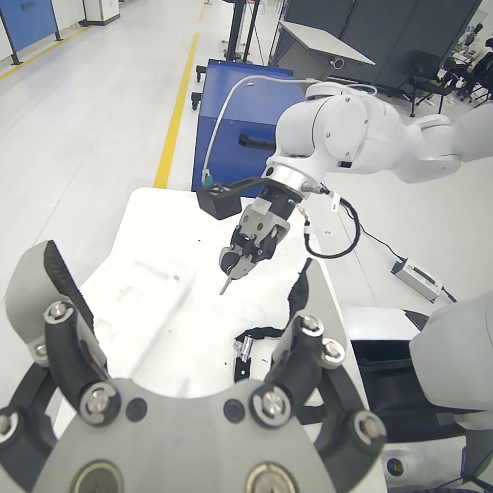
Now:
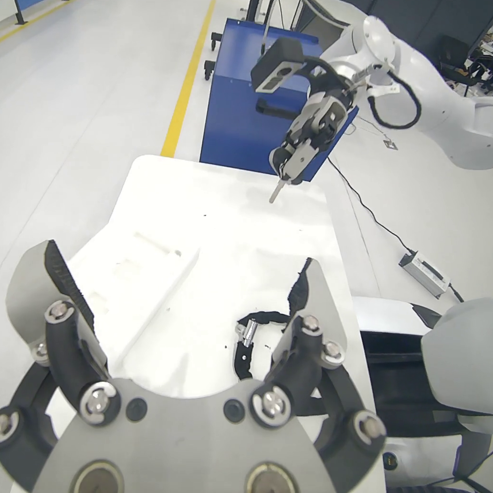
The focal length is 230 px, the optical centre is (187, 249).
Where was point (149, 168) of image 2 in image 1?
[145, 199]
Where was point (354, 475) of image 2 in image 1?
on the gripper
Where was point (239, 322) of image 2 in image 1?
[236, 339]
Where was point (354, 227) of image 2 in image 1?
[344, 239]
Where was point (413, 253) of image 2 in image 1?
[403, 260]
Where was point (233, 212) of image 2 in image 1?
[224, 235]
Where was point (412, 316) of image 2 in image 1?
[405, 322]
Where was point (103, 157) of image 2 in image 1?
[100, 187]
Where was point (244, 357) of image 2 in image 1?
[243, 372]
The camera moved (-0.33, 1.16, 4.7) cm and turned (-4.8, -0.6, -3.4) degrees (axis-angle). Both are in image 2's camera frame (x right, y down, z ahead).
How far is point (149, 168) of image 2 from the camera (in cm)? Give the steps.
Same point in image 1: (145, 199)
Lens distortion: small
Corrected for the turn = (145, 199) rotated by (4.8, 0.6, 3.4) degrees = (150, 176)
Shift in y = 176 − 168 = 8 px, too small to triangulate
Estimated depth ≈ 68.4 cm
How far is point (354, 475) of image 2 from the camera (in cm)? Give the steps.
Same point in image 1: it moves with the camera, so can't triangulate
Estimated depth ≈ 5.4 cm
